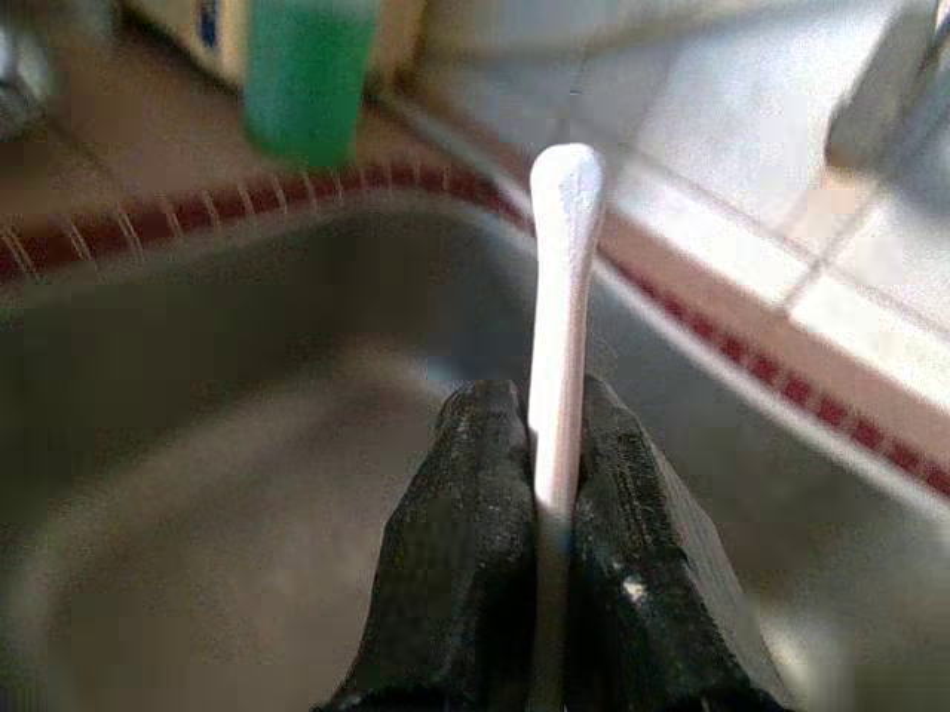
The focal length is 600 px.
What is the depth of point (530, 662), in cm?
6.4
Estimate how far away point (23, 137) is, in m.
0.253
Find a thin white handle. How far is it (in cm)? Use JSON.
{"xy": [569, 171], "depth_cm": 8.9}
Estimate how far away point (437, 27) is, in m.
0.437
